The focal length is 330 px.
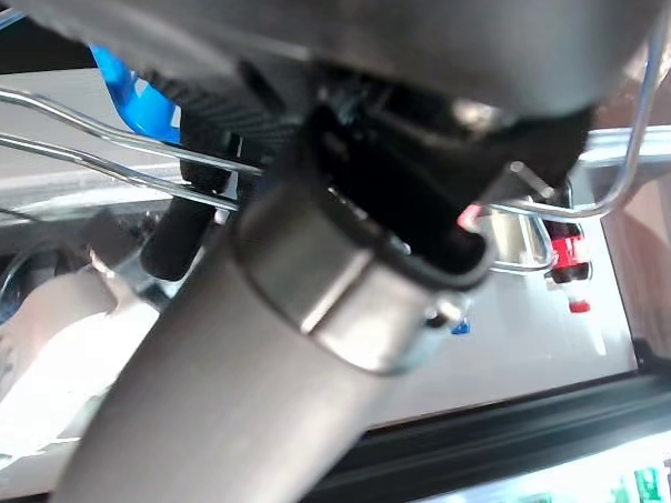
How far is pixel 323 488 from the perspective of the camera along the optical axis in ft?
1.218

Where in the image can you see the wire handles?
(113, 169)

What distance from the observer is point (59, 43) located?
58.8 cm

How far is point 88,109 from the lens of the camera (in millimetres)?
517

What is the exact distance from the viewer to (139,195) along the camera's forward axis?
0.394 metres
